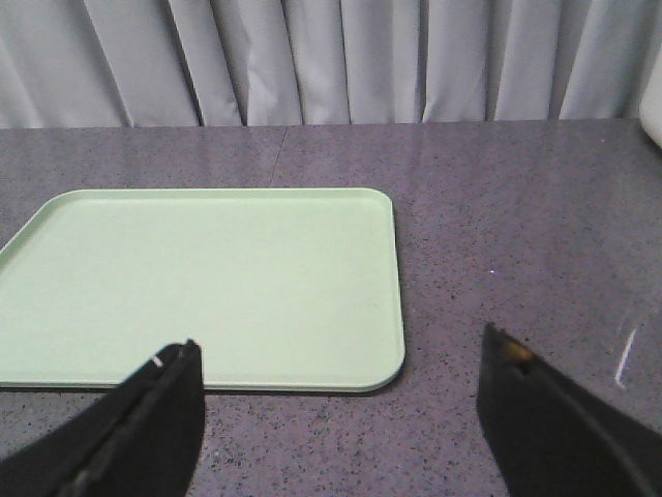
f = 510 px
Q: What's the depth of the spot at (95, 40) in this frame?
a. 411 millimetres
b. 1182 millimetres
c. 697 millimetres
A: c.
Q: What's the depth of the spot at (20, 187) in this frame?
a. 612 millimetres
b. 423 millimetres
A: a.
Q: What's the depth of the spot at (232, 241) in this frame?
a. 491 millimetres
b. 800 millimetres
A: a.
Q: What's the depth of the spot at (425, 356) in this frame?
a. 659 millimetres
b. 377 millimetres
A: b.
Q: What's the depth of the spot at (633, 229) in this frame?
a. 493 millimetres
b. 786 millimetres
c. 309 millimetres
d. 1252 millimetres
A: a.
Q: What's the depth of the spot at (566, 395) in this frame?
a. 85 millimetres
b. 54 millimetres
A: a.
